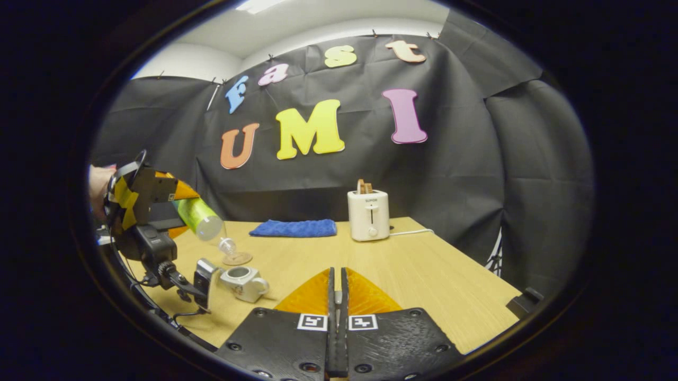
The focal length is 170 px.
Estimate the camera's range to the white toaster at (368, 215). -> ~506mm
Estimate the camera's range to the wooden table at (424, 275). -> ~273mm
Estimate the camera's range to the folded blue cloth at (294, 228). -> ~662mm
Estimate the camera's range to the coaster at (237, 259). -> ~379mm
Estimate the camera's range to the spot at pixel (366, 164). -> ~711mm
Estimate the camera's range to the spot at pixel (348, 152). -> ~729mm
